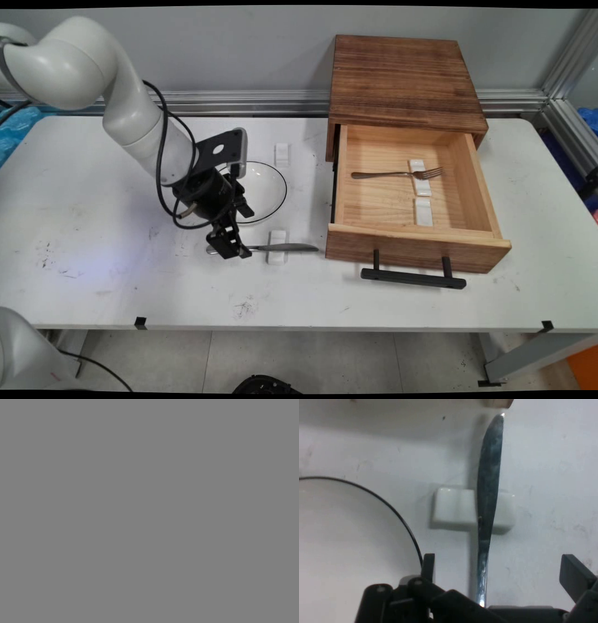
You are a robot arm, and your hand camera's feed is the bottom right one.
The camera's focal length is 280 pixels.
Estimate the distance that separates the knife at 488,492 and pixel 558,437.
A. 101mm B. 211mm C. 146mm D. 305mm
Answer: A.
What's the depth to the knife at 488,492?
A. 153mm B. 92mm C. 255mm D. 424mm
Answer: C.
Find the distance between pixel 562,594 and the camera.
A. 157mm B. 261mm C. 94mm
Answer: B.
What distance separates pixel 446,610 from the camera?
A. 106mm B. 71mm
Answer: A.
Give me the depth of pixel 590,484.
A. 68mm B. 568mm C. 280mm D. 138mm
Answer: C.
